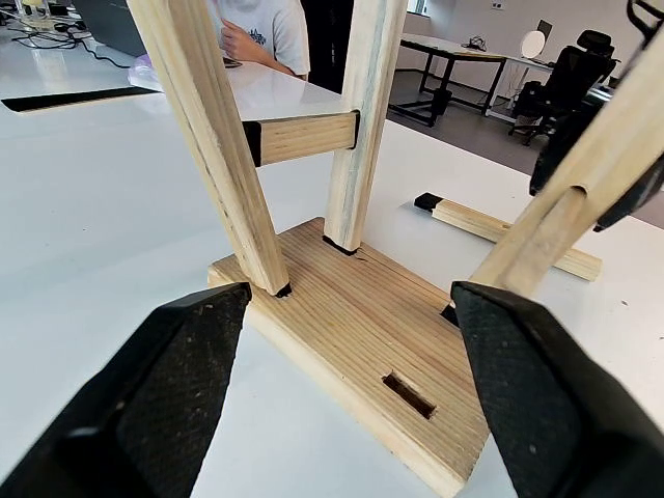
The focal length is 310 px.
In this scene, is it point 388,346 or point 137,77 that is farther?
point 137,77

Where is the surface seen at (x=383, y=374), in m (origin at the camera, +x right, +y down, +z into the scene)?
(0.025, 0.063, 0.189)

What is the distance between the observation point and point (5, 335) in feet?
0.601

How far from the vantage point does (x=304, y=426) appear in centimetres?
17.8

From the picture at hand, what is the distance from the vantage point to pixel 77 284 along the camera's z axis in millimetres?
220

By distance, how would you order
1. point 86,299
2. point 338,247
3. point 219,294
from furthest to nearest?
1. point 338,247
2. point 86,299
3. point 219,294

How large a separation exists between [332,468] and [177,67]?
19.6 cm

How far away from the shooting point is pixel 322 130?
7.67 inches

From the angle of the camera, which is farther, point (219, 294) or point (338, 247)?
point (338, 247)

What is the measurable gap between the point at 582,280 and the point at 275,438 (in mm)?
364

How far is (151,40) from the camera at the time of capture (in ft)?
0.387

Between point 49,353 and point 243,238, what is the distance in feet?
0.435

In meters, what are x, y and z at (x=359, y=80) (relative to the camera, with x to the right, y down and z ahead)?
(0.011, -0.125, 0.208)

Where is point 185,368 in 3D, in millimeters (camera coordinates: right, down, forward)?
(-32, 20, 65)

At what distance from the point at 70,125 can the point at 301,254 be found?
1.190 ft

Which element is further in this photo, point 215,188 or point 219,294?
point 215,188

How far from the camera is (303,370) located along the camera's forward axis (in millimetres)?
201

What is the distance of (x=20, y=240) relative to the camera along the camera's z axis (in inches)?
9.34

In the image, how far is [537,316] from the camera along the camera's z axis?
6.7cm

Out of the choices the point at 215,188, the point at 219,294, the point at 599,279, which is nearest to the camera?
the point at 219,294

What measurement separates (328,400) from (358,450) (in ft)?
0.103

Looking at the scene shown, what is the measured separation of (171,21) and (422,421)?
208 millimetres

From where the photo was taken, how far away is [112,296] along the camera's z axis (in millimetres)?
219
